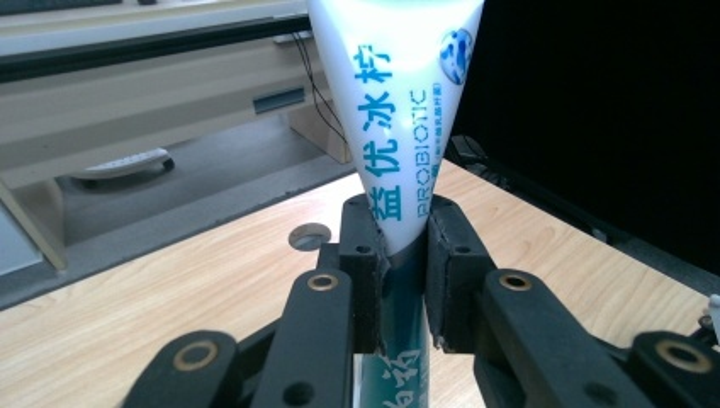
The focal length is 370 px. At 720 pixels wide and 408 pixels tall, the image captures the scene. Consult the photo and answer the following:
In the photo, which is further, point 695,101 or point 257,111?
point 257,111

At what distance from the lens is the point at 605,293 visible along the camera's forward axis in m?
0.339

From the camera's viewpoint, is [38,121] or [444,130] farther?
[38,121]

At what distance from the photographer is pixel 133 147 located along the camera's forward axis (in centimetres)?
122.0

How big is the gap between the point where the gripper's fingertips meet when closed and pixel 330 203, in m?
0.371

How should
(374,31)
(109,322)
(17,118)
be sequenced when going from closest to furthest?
(374,31)
(109,322)
(17,118)

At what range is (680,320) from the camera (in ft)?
1.020

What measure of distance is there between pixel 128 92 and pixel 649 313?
134.6 centimetres

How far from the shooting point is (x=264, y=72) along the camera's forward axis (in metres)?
1.335

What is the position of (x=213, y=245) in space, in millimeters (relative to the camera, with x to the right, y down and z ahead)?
(-167, 49, 421)

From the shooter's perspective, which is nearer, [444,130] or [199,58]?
[444,130]

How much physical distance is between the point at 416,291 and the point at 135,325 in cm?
33.8

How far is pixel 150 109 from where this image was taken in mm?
1193

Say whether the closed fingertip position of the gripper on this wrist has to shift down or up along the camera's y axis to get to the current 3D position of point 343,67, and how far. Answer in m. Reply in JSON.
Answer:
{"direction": "up", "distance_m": 0.035}

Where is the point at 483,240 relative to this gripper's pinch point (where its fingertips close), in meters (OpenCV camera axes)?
(0.127, 0.035, 0.294)

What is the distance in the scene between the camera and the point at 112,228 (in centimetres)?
141.6

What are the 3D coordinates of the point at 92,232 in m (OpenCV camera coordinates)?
(-1.022, 0.111, 1.402)

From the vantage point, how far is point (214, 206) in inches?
59.24

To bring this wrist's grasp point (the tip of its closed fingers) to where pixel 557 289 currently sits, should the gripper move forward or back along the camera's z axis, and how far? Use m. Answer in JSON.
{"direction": "forward", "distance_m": 0.232}

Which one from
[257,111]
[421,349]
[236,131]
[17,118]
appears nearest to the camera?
[421,349]

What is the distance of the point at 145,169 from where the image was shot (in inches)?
67.18

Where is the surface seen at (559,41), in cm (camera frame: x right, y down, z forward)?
(57.8, -46.4, 104.8)

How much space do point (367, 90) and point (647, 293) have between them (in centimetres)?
38.7

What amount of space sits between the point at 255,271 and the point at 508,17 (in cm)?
116.6

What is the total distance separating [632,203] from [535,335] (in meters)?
1.282

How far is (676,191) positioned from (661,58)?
1.152 feet

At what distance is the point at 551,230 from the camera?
415 millimetres
